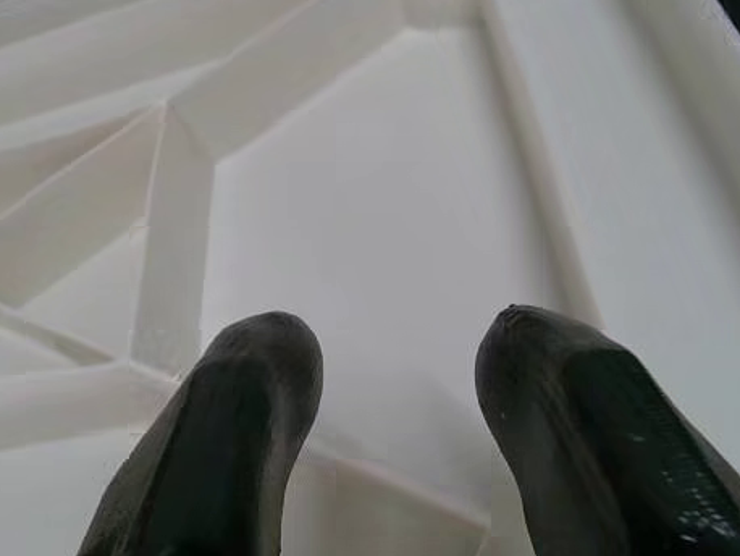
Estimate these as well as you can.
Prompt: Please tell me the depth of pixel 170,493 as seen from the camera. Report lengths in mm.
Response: 60 mm or so.

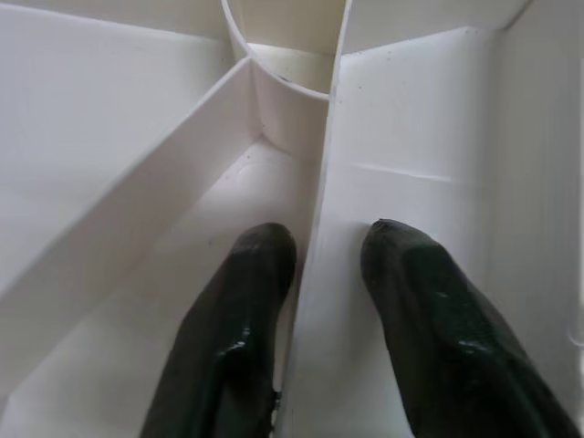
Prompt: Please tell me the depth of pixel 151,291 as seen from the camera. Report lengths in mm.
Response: 109 mm or so.

